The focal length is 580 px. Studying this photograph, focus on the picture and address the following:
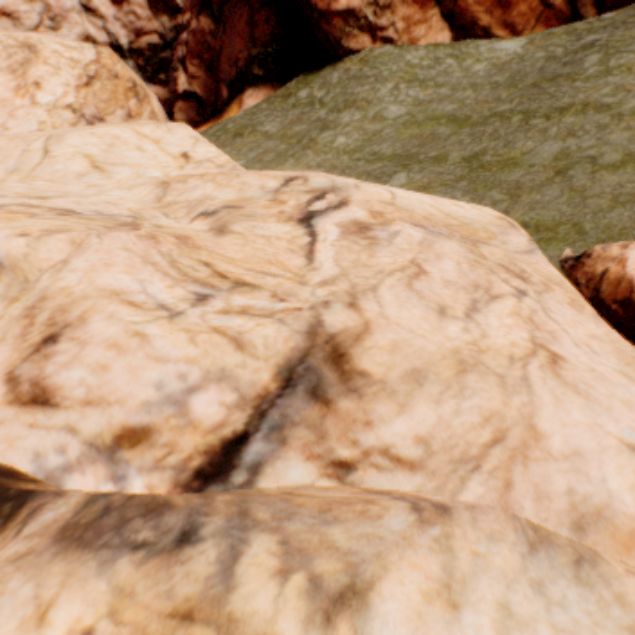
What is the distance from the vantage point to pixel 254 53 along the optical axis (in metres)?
34.5

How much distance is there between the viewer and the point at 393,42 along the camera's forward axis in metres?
28.0

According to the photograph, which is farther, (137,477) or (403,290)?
(403,290)

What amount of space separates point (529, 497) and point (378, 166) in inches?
590

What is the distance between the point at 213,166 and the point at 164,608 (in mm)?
13449

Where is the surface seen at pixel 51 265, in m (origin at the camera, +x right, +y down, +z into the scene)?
(-3.72, -0.83, 8.96)

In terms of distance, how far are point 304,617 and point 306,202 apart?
7844mm

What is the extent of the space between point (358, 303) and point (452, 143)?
1254 cm

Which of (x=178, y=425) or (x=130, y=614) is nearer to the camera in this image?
(x=130, y=614)

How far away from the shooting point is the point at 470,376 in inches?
277

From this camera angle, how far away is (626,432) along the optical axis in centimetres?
633

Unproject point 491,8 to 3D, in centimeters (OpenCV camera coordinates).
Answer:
(867, -1550, 2597)

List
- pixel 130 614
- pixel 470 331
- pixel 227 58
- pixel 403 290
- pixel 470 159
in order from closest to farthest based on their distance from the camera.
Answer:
1. pixel 130 614
2. pixel 470 331
3. pixel 403 290
4. pixel 470 159
5. pixel 227 58

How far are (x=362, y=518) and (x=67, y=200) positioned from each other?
9725mm

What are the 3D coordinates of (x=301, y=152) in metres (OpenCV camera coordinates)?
(-0.59, -6.77, 22.99)

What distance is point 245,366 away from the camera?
7.42 m

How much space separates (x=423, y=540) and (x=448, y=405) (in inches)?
85.3

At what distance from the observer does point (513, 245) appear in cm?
1113

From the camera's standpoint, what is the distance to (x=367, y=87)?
2587cm

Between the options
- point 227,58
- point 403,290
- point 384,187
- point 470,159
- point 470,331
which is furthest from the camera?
point 227,58

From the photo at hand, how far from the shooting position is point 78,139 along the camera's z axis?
16581mm

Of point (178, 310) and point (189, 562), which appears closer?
point (189, 562)

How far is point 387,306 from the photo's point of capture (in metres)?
8.13
